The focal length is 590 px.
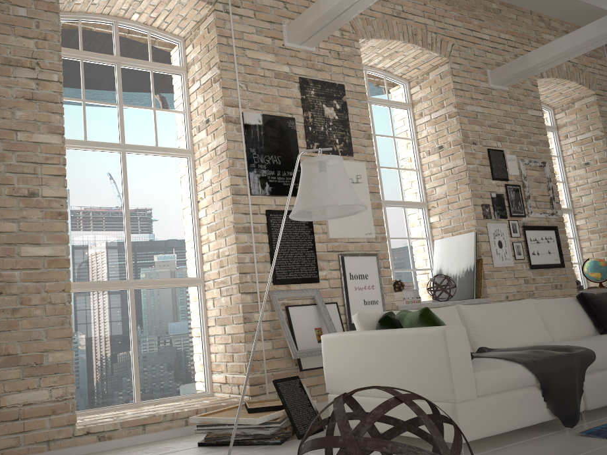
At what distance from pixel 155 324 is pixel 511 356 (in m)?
2.96

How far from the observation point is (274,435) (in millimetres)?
3889

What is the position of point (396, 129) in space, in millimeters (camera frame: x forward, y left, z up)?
(7589, -1159, 1241)

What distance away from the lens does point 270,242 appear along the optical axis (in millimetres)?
5224

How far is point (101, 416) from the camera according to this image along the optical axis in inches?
179

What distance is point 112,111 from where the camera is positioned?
209 inches

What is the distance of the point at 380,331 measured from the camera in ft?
12.0

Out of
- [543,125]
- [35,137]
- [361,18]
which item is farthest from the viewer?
[543,125]

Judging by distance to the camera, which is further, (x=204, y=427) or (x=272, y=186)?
(x=272, y=186)

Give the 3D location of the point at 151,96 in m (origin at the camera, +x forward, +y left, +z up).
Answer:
(5.59, 1.48, 1.28)

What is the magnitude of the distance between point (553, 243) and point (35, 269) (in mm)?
6313

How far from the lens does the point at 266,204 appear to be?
17.4ft

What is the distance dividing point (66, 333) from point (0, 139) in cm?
148

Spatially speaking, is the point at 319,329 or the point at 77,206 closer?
the point at 77,206

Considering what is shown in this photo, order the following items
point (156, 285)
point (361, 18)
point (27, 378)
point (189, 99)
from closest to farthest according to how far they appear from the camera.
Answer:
1. point (27, 378)
2. point (156, 285)
3. point (189, 99)
4. point (361, 18)

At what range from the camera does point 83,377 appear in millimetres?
4707

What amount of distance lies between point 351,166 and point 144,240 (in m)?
2.19

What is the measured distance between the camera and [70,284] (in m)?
4.11

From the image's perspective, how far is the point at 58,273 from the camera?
13.4ft

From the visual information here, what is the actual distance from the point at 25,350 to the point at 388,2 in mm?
5401

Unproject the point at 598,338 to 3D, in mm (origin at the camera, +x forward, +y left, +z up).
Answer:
(4878, -2269, -865)

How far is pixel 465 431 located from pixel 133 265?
10.3 feet

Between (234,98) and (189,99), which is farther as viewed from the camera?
(189,99)
